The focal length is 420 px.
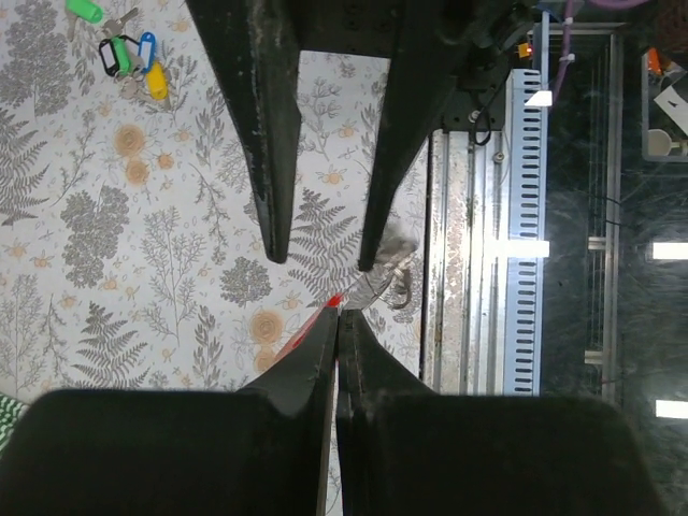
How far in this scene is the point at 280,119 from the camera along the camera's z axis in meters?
0.119

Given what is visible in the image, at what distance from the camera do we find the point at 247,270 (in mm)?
499

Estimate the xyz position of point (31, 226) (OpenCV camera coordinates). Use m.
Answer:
(-0.398, -0.047, 0.521)

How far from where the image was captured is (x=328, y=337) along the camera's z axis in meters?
0.109

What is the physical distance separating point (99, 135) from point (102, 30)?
13.5 cm

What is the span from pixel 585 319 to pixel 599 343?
0.099ft

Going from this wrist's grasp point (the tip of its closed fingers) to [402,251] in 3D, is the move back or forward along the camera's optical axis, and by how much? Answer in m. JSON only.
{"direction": "forward", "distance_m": 0.337}

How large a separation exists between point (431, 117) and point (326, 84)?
0.431 metres

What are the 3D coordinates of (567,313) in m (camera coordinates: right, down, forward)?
(0.249, 0.056, 0.469)

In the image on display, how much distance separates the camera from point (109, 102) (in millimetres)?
519

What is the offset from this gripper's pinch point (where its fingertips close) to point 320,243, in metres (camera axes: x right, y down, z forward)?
(-0.027, -0.042, 0.344)

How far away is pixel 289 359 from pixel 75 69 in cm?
60.6

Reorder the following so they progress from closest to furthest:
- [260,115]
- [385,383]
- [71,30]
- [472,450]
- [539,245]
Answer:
[472,450], [385,383], [260,115], [539,245], [71,30]

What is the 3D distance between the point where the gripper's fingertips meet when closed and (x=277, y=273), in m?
0.355

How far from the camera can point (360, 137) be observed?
1.622 feet

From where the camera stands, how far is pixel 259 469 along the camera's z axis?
0.035 metres

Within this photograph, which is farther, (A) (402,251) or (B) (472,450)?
(A) (402,251)

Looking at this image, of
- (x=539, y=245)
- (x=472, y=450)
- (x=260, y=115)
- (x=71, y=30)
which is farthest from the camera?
(x=71, y=30)

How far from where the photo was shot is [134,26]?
1.708 ft

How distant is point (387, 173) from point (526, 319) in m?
0.415

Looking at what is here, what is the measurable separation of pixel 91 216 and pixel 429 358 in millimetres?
446

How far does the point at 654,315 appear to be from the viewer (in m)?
0.461

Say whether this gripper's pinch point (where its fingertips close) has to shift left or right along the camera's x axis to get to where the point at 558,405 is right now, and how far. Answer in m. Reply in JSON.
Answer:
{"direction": "right", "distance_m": 0.021}

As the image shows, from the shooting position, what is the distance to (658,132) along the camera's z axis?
0.468 metres

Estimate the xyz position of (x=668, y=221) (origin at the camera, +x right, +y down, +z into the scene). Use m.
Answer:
(0.361, -0.047, 0.463)

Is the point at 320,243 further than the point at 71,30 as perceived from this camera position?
No

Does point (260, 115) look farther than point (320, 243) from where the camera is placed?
No
